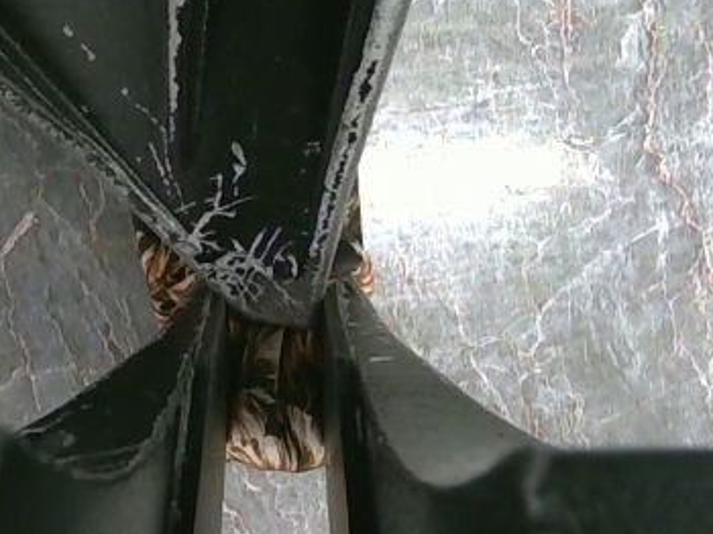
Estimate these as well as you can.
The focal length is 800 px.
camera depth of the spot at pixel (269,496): 18.6 cm
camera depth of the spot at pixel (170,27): 9.1 cm
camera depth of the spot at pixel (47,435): 7.5 cm
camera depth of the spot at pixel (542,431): 19.5 cm
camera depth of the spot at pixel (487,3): 15.3 cm
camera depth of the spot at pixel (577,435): 19.8 cm
